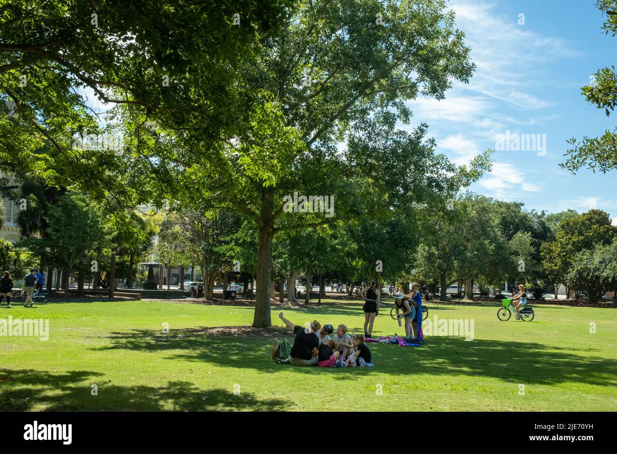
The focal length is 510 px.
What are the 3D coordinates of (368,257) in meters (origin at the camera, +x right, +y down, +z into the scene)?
(5.47, 2.75, 46.94)

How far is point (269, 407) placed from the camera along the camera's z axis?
7285mm

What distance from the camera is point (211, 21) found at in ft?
23.8

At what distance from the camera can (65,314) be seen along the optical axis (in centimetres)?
2281

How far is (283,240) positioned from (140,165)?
2179cm

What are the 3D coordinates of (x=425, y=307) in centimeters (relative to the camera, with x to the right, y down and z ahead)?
(582, 403, 2562)

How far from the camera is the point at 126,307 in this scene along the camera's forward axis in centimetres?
3014

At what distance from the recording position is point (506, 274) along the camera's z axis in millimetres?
65438

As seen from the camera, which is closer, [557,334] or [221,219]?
[557,334]

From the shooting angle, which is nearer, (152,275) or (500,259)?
(152,275)

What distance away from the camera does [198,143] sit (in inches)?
457

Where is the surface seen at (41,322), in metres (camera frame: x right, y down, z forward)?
(-9.42, 3.36, 18.17)

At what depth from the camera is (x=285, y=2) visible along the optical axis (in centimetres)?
791

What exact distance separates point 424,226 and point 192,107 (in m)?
12.0

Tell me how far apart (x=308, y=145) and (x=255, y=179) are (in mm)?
4553

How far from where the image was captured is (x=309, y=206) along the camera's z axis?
18.6 m

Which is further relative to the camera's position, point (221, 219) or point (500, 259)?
point (500, 259)

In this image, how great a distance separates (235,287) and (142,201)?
2091 inches

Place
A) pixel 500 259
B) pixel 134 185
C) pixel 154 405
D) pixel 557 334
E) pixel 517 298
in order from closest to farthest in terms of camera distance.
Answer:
pixel 154 405 → pixel 134 185 → pixel 557 334 → pixel 517 298 → pixel 500 259

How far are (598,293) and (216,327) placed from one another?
61.8 metres

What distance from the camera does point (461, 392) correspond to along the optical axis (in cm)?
870

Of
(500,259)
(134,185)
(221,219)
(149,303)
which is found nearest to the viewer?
(134,185)
